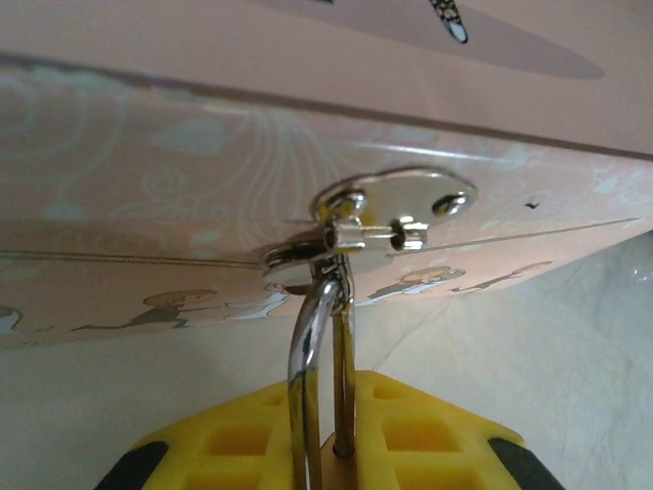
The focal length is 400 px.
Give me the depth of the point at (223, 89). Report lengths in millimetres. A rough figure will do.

39mm

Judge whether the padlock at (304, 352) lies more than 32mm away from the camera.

yep

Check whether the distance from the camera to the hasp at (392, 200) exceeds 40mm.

yep

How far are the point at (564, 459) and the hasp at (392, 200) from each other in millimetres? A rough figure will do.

140mm

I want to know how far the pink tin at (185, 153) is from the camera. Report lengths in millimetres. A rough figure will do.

41mm

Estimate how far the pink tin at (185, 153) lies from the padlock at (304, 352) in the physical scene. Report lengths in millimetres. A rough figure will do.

36mm

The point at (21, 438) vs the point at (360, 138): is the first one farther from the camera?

yep

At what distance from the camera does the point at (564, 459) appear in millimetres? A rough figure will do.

140mm

